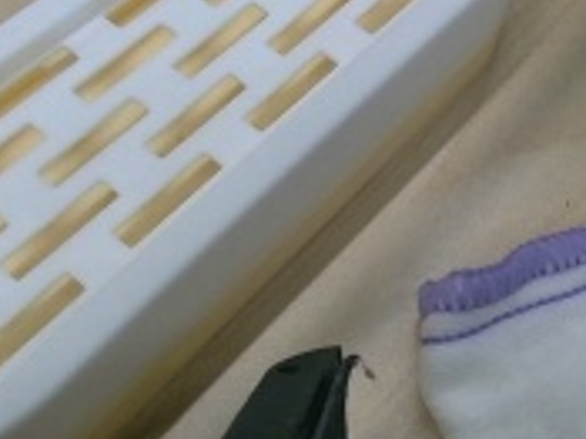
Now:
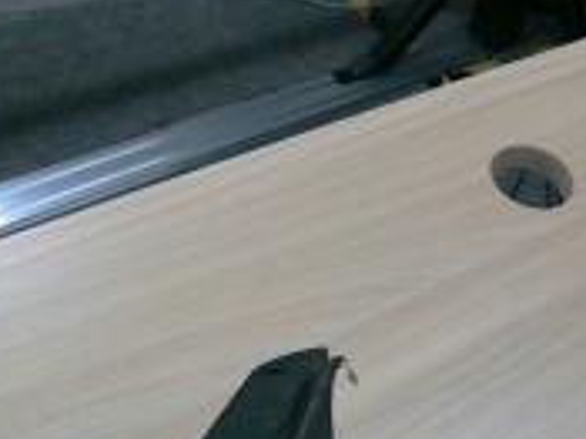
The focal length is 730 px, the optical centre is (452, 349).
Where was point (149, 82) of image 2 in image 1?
out of view
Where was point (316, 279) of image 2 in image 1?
out of view
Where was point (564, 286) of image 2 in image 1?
out of view
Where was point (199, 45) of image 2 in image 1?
out of view
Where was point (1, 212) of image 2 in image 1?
out of view
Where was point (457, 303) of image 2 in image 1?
out of view
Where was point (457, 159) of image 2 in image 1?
out of view
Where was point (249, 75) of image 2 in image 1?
out of view
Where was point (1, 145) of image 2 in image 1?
out of view
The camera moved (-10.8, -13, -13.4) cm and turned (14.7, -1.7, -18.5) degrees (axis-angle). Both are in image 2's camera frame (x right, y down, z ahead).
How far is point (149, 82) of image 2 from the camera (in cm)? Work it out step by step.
In image 1: out of view, so can't triangulate
Depth: about 128.2 cm
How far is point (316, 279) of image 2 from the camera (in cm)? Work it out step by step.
In image 1: out of view, so can't triangulate
Depth: about 34.4 cm
